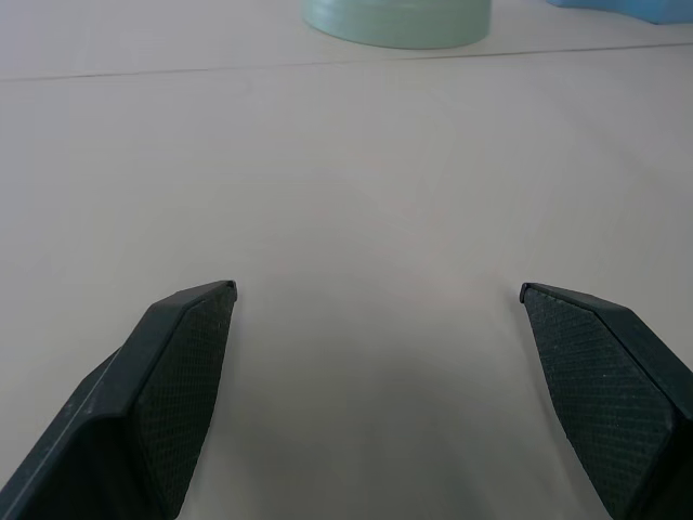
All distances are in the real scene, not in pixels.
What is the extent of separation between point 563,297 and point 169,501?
0.259 feet

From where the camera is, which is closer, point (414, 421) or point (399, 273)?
point (414, 421)

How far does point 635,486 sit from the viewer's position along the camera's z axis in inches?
2.40

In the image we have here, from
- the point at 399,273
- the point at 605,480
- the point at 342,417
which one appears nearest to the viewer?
the point at 605,480

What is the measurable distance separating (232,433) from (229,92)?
0.16 m

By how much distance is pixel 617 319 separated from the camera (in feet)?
0.24

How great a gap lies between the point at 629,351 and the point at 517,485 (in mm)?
38

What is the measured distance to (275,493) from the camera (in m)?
0.08

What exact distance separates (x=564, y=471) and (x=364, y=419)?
4.2cm

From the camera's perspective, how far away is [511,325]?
109 millimetres

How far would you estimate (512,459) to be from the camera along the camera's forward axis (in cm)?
8.7

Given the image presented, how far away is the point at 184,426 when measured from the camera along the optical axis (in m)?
0.07

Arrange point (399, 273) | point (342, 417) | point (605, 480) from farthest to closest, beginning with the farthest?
1. point (399, 273)
2. point (342, 417)
3. point (605, 480)

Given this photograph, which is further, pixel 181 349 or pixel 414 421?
pixel 414 421

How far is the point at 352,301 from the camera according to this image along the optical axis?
11.3 cm

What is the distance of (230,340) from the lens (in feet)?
0.34

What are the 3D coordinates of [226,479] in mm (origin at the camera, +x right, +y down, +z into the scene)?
(-23, 41, 80)

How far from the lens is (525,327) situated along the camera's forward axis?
0.11 metres

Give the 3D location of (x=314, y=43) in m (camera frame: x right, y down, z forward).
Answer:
(-0.019, -0.128, 0.250)

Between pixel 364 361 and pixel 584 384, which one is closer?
pixel 584 384

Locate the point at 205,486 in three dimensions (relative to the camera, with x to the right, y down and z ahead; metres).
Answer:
(-0.026, 0.042, 0.079)

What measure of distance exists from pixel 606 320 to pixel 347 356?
0.06 meters
